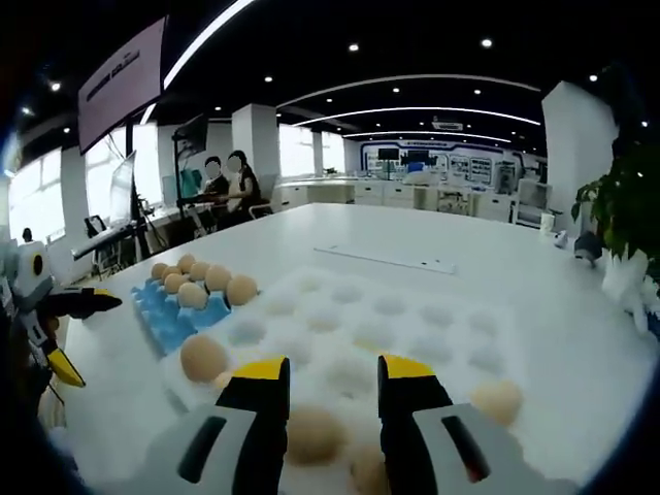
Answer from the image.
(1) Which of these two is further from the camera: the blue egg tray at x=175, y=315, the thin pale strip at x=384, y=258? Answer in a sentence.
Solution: The thin pale strip is further.
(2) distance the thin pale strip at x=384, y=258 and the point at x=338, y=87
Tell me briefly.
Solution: 4310 mm or so.
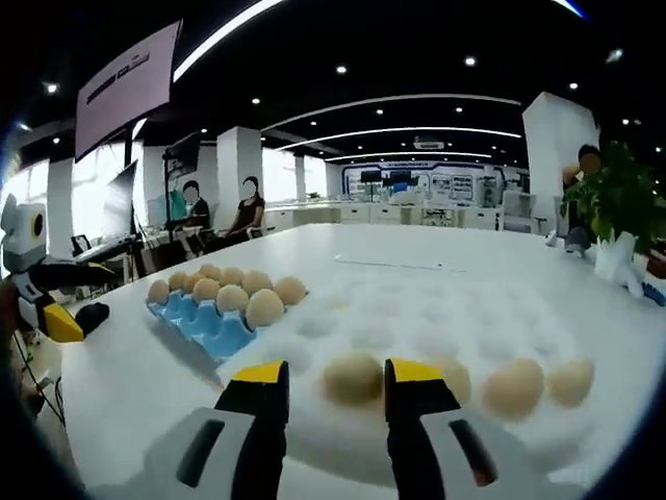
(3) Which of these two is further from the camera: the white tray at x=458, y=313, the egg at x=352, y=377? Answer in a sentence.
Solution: The white tray is further.
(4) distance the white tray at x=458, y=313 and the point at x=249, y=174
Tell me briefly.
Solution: 4824 mm or so.
